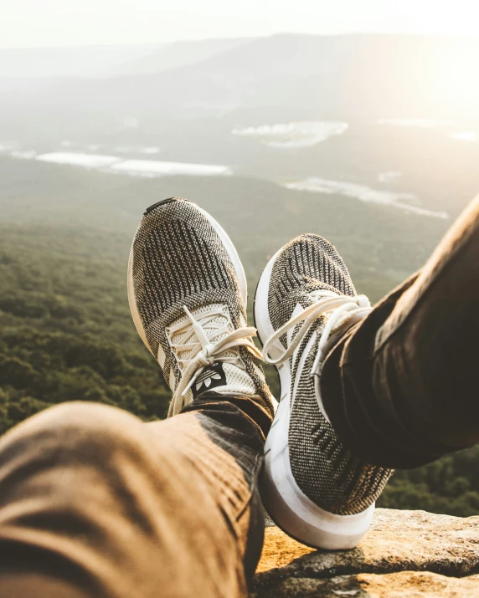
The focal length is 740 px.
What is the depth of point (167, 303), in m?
0.91
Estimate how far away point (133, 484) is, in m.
0.41
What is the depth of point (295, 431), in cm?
61.6
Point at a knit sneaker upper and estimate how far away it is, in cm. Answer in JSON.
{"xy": [306, 412], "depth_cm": 61.5}
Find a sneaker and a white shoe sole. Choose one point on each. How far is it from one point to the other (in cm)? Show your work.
Sneaker: pixel (302, 420), depth: about 61.4 cm
White shoe sole: pixel (280, 462), depth: about 61.1 cm
Difference across the image: about 4.0 cm
Depth difference = 61.4 - 61.1 = 0.3 cm
Straight-line distance = sqrt(difference across the image^2 + depth difference^2) = sqrt(4.0^2 + 0.3^2) = 4.0 cm
